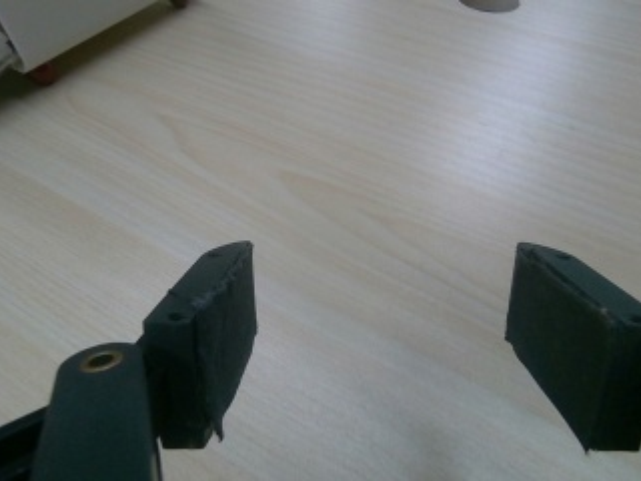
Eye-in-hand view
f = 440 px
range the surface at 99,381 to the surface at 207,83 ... 24 cm.
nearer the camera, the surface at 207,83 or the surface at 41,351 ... The surface at 41,351.
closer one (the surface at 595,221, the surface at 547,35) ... The surface at 595,221.
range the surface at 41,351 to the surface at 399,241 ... 14 cm.
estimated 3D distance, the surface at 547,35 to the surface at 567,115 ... 10 cm.
